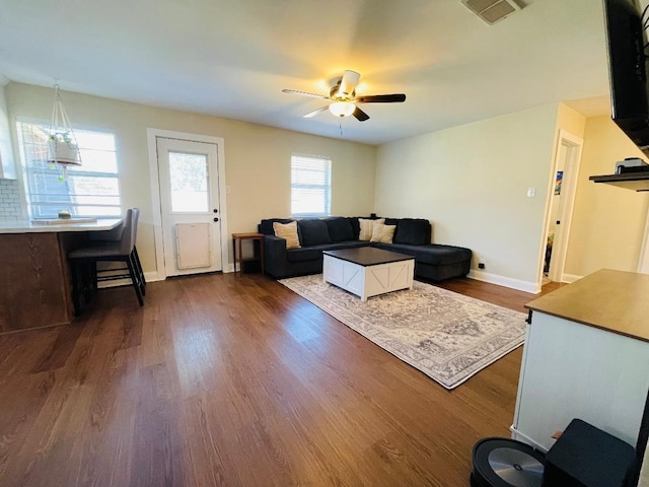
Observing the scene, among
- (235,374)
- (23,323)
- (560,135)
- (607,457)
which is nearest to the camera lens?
(607,457)

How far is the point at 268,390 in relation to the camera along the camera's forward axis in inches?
66.7

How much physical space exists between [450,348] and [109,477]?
2.21 meters

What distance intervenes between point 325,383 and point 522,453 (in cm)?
105

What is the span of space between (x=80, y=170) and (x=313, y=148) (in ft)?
11.5

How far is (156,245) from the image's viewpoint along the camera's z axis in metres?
3.91

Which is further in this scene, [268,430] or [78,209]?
[78,209]

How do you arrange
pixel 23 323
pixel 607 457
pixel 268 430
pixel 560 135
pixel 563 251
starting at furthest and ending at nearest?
pixel 563 251, pixel 560 135, pixel 23 323, pixel 268 430, pixel 607 457

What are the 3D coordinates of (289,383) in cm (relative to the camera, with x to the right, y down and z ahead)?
(-23, 93, 176)

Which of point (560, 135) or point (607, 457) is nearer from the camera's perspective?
point (607, 457)

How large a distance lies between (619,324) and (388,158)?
16.8 ft

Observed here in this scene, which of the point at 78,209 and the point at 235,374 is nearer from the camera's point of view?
the point at 235,374

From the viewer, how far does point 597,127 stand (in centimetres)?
378

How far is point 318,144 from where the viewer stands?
5.18 metres

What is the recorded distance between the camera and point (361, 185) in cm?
589

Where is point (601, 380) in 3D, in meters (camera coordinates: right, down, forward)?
(1.07, 0.53, 1.02)

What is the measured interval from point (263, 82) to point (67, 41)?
63.2 inches

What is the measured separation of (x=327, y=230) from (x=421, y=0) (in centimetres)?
360

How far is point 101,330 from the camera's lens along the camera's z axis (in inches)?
94.8

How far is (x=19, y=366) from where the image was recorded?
6.11 ft

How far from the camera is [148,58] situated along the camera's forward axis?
241 centimetres

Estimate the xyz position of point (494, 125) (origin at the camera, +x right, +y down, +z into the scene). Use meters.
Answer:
(2.49, -1.73, 3.88)

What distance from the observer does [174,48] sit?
7.38 ft
